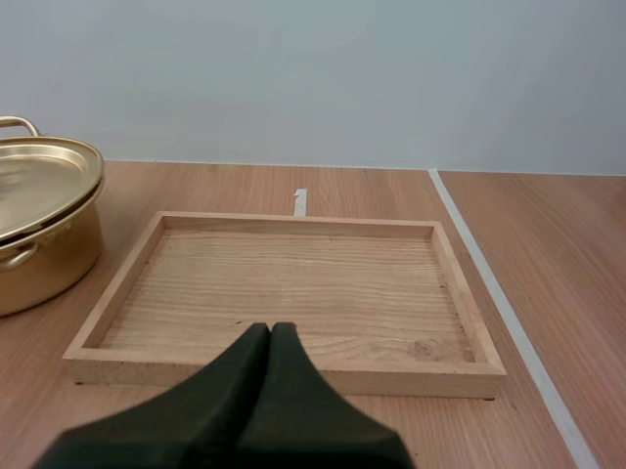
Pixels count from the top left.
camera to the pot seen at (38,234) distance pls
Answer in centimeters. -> 24.1cm
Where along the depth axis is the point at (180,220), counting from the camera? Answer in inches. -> 13.5in
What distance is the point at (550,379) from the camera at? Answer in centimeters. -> 24.6cm
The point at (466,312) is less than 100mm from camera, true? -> no
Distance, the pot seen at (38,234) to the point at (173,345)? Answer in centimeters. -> 11.2cm
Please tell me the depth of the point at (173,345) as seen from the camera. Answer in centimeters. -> 24.8cm
